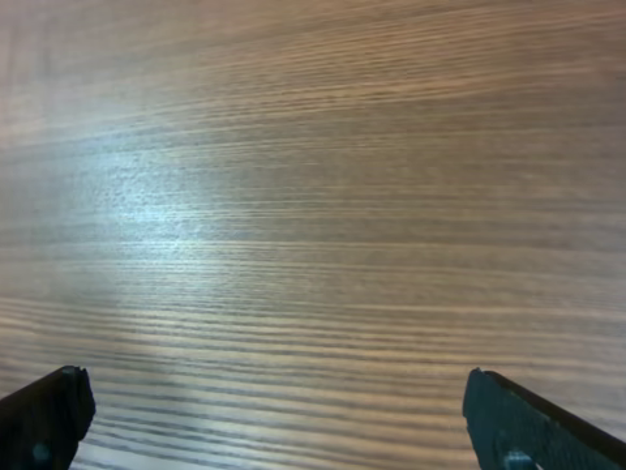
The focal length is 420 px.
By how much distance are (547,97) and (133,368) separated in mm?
298

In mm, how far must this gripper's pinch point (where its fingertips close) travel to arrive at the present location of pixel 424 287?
163

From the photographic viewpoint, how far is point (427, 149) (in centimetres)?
24.8

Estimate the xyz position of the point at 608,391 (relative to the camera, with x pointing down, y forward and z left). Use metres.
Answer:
(0.077, 0.219, -0.145)

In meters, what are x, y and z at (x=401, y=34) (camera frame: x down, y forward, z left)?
(-0.120, 0.258, -0.052)

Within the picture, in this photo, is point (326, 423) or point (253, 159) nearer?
point (326, 423)

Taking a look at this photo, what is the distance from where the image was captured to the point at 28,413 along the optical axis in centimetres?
6.9

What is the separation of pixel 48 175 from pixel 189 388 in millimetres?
192

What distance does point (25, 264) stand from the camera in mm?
302

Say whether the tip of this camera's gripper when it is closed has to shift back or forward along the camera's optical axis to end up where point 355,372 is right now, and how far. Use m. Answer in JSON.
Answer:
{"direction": "forward", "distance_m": 0.150}

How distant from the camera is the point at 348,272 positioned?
0.823 feet

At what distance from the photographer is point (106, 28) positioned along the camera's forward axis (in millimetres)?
305

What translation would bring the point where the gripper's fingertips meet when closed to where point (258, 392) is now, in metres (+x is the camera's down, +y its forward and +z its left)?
(0.061, 0.161, 0.025)

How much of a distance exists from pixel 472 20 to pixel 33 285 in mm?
344

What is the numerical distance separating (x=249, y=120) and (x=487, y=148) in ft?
0.469

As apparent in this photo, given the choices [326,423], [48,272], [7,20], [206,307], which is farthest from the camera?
[7,20]

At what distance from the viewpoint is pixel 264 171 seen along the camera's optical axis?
268mm

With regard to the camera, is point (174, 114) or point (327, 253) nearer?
point (327, 253)

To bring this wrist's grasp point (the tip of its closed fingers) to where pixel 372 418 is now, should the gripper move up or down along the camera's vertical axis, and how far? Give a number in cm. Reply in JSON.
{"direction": "down", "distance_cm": 6.8}

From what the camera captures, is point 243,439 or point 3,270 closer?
point 243,439

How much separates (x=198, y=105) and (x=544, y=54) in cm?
20.8

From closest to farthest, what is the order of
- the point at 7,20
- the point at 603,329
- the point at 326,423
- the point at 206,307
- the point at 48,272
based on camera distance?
the point at 603,329, the point at 326,423, the point at 206,307, the point at 48,272, the point at 7,20

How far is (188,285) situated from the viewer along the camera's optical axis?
27.2 cm

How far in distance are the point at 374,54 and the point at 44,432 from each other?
0.826 ft

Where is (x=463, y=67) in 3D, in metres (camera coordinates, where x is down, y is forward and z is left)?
(-0.096, 0.248, -0.085)

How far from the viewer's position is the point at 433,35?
253 mm

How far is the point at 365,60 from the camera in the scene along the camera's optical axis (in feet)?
0.854
